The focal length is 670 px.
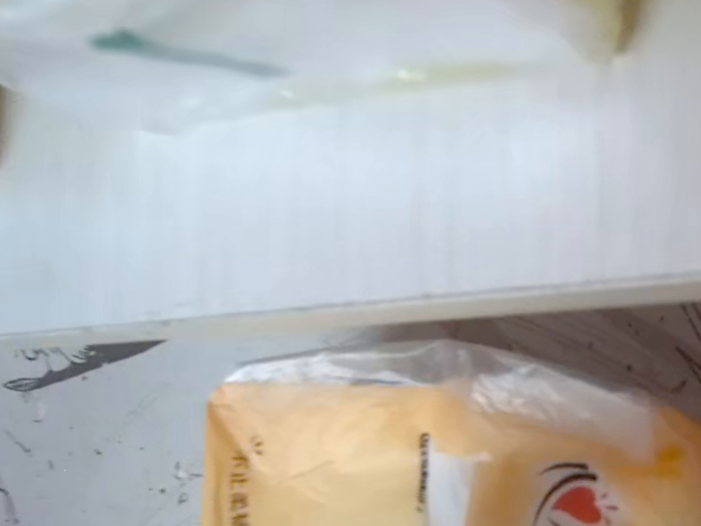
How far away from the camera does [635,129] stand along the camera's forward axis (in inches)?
2.84

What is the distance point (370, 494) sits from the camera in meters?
0.12

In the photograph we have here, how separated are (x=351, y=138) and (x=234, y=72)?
19mm

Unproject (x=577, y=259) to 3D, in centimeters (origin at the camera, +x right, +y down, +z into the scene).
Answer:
(2.6, -0.1, 7.4)

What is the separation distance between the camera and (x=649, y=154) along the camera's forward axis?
7.1 centimetres

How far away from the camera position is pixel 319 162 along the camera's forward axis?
0.339 ft

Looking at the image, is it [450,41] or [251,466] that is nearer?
[450,41]

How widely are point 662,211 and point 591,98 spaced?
0.02 m

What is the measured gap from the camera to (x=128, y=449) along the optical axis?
0.23 metres

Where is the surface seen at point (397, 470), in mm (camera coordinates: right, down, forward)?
(9, 35, 122)

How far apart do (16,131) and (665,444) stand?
0.439 ft

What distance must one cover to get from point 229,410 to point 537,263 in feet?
0.28

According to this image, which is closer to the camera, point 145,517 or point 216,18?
point 216,18

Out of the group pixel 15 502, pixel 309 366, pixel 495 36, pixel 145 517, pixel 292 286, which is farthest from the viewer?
pixel 15 502

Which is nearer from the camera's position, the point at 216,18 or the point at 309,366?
the point at 216,18

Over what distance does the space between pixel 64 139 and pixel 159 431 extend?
0.10 meters

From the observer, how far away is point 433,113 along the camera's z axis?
0.301ft

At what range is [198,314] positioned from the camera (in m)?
0.12

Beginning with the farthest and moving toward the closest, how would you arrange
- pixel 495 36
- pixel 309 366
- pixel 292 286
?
pixel 309 366 > pixel 292 286 > pixel 495 36

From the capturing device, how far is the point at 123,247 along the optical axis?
129 mm

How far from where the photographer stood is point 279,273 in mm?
105

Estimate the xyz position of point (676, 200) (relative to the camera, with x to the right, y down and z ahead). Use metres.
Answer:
(0.035, -0.007, 0.068)

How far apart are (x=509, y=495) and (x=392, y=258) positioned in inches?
1.73
